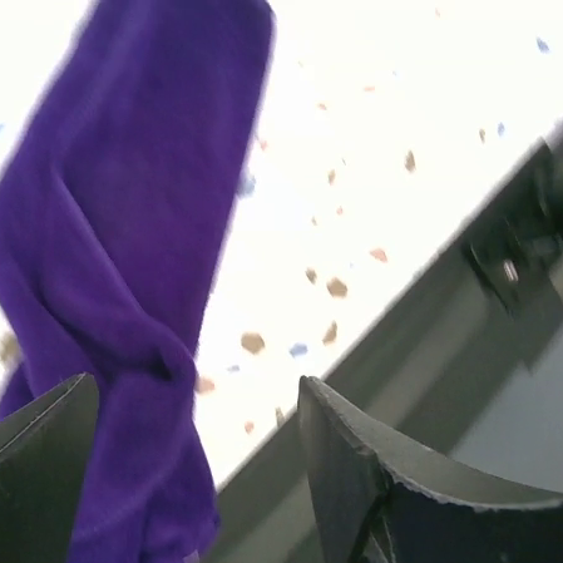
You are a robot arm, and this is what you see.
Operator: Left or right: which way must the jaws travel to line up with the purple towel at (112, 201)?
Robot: Left.
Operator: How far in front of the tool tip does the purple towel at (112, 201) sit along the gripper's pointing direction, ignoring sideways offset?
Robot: Roughly 14.4 cm.
